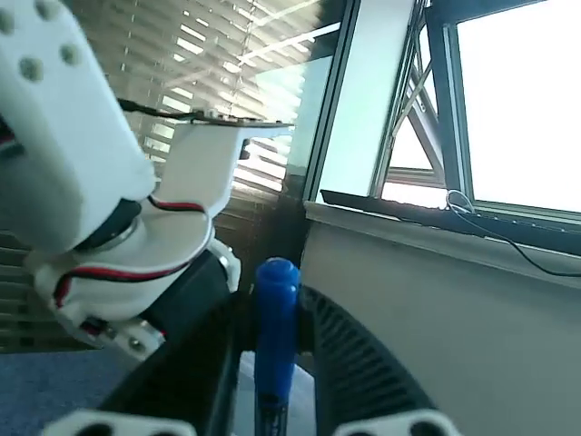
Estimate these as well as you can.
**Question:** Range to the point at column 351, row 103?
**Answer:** About 84.6 centimeters

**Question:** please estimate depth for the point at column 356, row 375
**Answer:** About 9.0 centimeters

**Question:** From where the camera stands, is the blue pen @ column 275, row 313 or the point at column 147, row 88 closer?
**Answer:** The blue pen @ column 275, row 313

